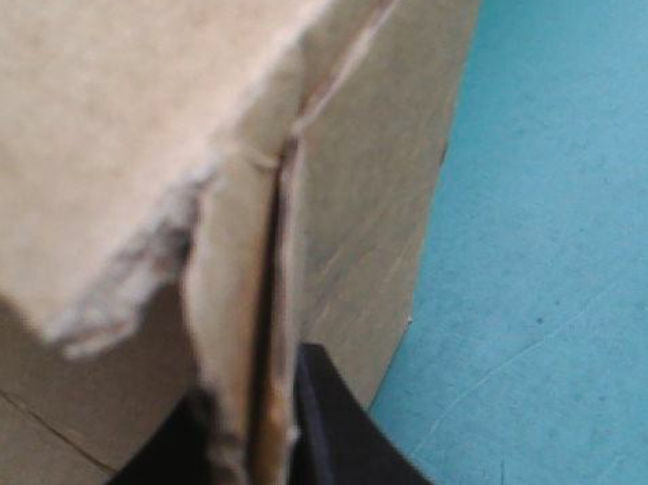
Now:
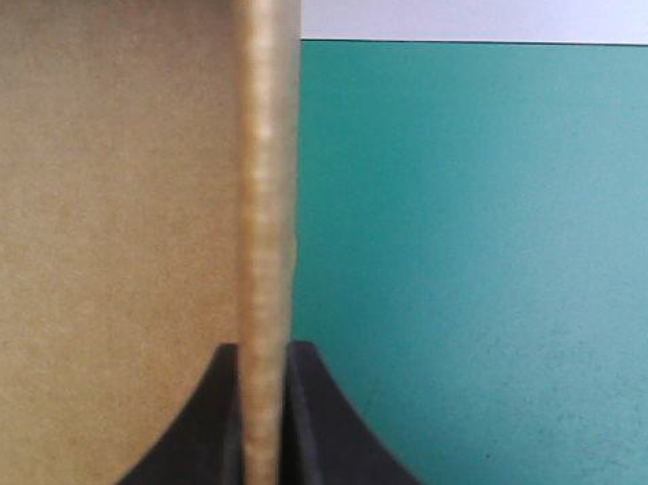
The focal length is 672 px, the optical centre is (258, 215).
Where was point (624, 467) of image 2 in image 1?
out of view
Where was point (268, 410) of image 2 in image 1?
moved
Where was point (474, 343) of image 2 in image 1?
[569, 155]
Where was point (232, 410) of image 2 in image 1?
on the gripper
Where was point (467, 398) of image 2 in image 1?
[535, 228]
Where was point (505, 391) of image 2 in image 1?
[602, 233]
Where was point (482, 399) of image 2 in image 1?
[560, 236]
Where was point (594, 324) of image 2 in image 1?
out of view
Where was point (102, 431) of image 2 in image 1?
out of view
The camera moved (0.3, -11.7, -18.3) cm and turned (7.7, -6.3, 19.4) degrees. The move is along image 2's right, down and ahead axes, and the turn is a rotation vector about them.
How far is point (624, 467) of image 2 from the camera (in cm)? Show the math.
Same point in image 1: out of view, so can't triangulate
Estimated depth ≈ 37.6 cm
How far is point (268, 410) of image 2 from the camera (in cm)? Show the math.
Same point in image 1: it moved, so can't triangulate
Estimated depth ≈ 8.7 cm
